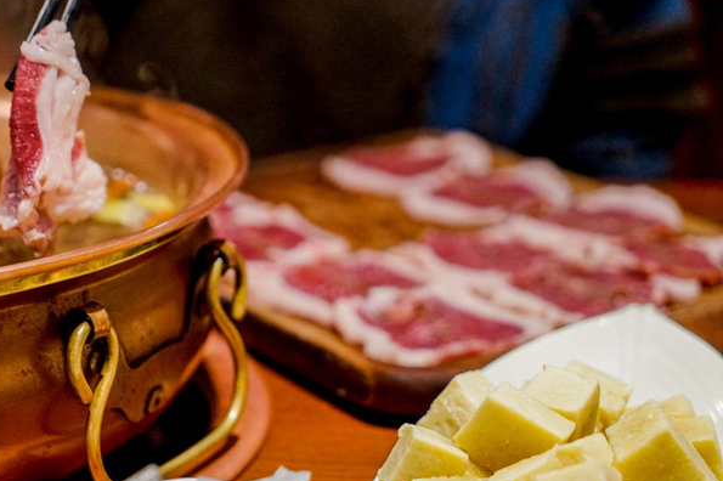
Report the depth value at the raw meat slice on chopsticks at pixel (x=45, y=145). It's 45.4 centimetres away.
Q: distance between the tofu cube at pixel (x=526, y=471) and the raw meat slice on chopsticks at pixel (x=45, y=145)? Around 20.9 centimetres.
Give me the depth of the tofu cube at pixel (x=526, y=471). About 40.6 centimetres from the camera.
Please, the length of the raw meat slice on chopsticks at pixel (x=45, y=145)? Probably 8.6 centimetres.
